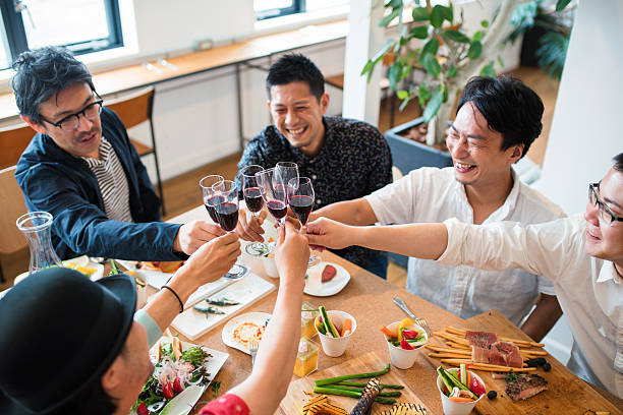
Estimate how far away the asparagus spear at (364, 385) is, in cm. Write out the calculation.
Endpoints: (336, 383), (404, 387)
Real span ≈ 16.9 cm
Apparent span = √((404 − 336)² + (387 − 383)²) = 68 px
Focal length ≈ 490 px
Distance = focal length × real span ÷ apparent span = 490 × 16.9 ÷ 68 = 121.8 cm
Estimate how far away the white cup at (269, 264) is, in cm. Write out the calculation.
Endpoints: (269, 253), (274, 278)
Real span ≈ 9.1 cm
Apparent span = √((274 − 269)² + (278 − 253)²) = 25 px
Distance = focal length × real span ÷ apparent span = 490 × 9.1 ÷ 25 = 178.4 cm
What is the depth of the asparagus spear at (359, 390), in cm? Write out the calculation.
Endpoints: (314, 387), (400, 392)
Real span ≈ 21.3 cm
Apparent span = √((400 − 314)² + (392 − 387)²) = 86 px
Distance = focal length × real span ÷ apparent span = 490 × 21.3 ÷ 86 = 121.4 cm
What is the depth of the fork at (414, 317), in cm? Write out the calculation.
Endpoints: (393, 297), (431, 332)
Real span ≈ 15.9 cm
Apparent span = √((431 − 393)² + (332 − 297)²) = 52 px
Distance = focal length × real span ÷ apparent span = 490 × 15.9 ÷ 52 = 149.8 cm
